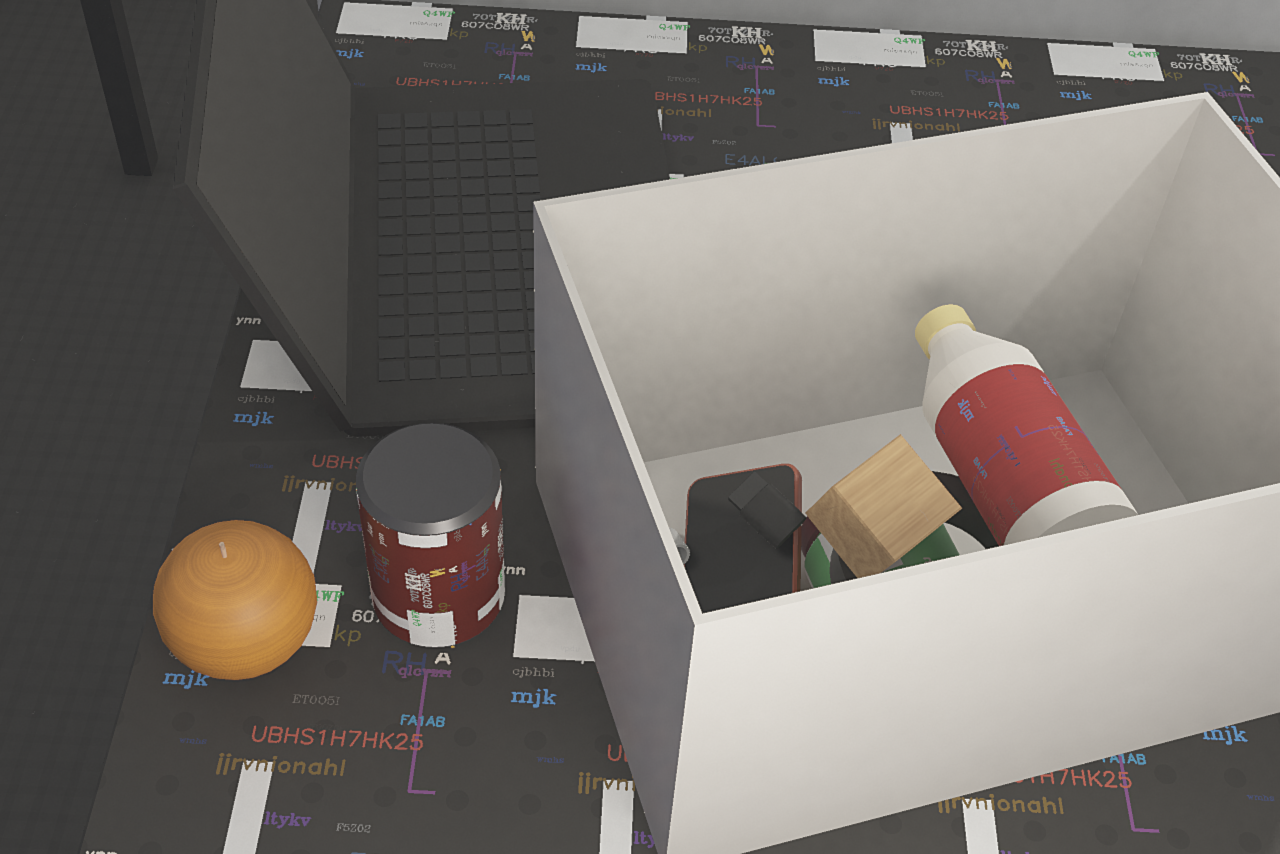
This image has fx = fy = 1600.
Operator: What distance separates the block at 882,509 from the camera? Give it in cm.
Robot: 75.8
Operator: Is it the surface at 403,329 or the bottle at 1011,434 that's closer to the camera?
Robot: bottle at 1011,434
Operator: ok so the surface at 826,691 and the surface at 693,543, which one is further away from the camera in this shot
Robot: surface at 693,543
Operator: What's farther from the viewpoint: the can at 432,533 or the surface at 682,499?
Robot: surface at 682,499
Operator: Depth check: is the surface at 1110,737 in front of the surface at 511,396 from the camera's point of view? (Y/N)
Robot: Y.
